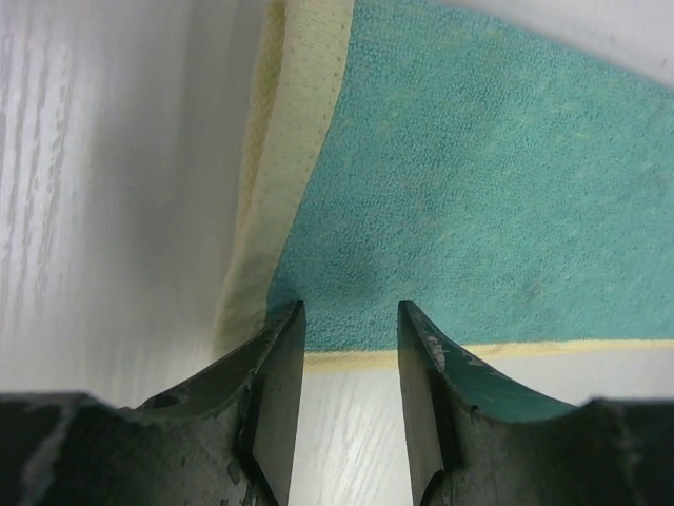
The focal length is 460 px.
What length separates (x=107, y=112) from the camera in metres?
0.112

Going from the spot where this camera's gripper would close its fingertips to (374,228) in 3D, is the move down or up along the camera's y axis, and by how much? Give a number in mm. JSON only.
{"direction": "up", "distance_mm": 27}

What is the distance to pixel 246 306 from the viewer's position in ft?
0.468

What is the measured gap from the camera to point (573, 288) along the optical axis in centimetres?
20.0

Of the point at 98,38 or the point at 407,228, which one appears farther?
the point at 407,228

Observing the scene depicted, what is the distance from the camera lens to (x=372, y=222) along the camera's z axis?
0.485 ft

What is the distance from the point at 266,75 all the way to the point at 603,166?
141 millimetres

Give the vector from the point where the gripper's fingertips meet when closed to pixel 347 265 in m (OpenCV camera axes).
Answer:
(-0.001, -0.015, 0.001)

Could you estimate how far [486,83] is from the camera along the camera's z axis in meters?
0.145

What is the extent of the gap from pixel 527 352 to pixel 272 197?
0.144 metres

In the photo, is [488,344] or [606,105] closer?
[606,105]

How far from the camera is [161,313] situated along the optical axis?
0.449 ft

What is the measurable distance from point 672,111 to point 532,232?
3.27 inches

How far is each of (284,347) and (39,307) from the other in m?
0.069

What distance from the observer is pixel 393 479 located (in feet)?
0.694

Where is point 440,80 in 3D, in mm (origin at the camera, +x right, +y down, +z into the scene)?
(32, -53, 138)

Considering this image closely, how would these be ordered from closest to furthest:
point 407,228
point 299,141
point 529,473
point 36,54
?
1. point 529,473
2. point 36,54
3. point 299,141
4. point 407,228

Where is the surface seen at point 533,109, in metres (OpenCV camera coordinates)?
(0.069, -0.050, 0.156)

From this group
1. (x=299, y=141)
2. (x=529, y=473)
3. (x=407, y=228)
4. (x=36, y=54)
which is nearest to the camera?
(x=529, y=473)

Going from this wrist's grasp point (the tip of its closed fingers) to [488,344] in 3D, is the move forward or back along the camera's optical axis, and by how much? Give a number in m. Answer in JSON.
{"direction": "forward", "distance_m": 0.043}

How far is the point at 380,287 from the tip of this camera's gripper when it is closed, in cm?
1.7

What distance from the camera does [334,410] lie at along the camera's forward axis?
0.179 metres

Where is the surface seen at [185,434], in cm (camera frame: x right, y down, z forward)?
(-1.5, 1.8, 4.6)

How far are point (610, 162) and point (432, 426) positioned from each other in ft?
0.503

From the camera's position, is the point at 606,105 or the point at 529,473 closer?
the point at 529,473

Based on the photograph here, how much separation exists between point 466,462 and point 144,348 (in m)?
0.109

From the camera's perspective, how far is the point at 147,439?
4.3cm
